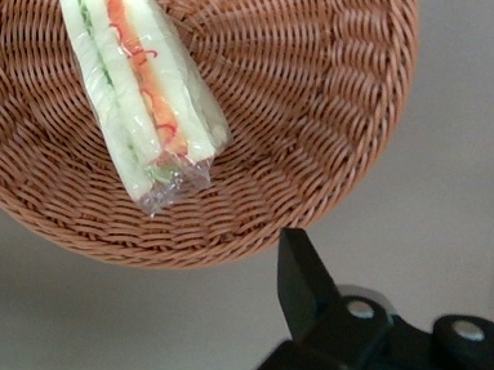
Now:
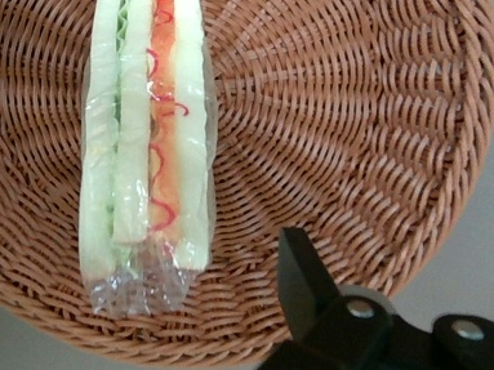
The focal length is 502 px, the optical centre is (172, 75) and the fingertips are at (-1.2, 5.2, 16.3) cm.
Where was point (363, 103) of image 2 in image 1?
[319, 26]
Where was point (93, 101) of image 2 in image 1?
[88, 79]
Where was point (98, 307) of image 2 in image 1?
[152, 214]
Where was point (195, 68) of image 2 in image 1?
[148, 19]
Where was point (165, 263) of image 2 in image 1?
[183, 164]
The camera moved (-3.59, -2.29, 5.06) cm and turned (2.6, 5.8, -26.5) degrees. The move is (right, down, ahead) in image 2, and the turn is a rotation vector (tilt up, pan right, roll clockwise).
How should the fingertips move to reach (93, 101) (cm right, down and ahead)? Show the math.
Same point in image 1: (88, 79)
Lens distortion: small
Corrected for the turn = (88, 79) rotated by (-2.6, -5.8, 26.5) degrees = (39, 51)
Shift in x = 39 − 93 = -54 px
Pixels from centre = 39 − 172 = -133 px
Depth = (focal length × move right − pixels from centre × move ahead) / shift = (502 × (-3.59) − (-133) × 5.06) / (-54) = (-1802.18 − (-672.98)) / (-54) = -1129.2 / (-54) = 20.9 cm
Right of the camera = (x − centre x) × depth / focal length = (93 − 172) × 20.9 / 502 = -3.3 cm
Down from the camera = (y − centre y) × depth / focal length = (101 − 75) × 20.9 / 502 = 1.1 cm
From the fingertips = (right, down, depth) − fingertips = (-3.3, 1.1, 20.9) − (-1.2, 5.2, 16.3) = (-2.1, -4.1, 4.6) cm
Between the fingers? no
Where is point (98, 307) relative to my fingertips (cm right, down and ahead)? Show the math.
Same point in image 1: (152, 214)
Lens distortion: small
Corrected for the turn = (152, 214) rotated by (-2.6, -5.8, 26.5) degrees = (35, 204)
Shift in y = 204 − 307 = -103 px
Pixels from centre = 204 − 75 = 129 px
Depth = (focal length × move down − pixels from centre × move ahead) / shift = (502 × (-2.29) − 129 × 5.06) / (-103) = (-1149.58 − 652.74) / (-103) = -1802.32 / (-103) = 17.5 cm
Right of the camera = (x − centre x) × depth / focal length = (98 − 172) × 17.5 / 502 = -2.6 cm
Down from the camera = (y − centre y) × depth / focal length = (307 − 75) × 17.5 / 502 = 8.1 cm
From the fingertips = (right, down, depth) − fingertips = (-2.6, 8.1, 17.5) − (-1.2, 5.2, 16.3) = (-1.4, 2.9, 1.2) cm
Between the fingers? no
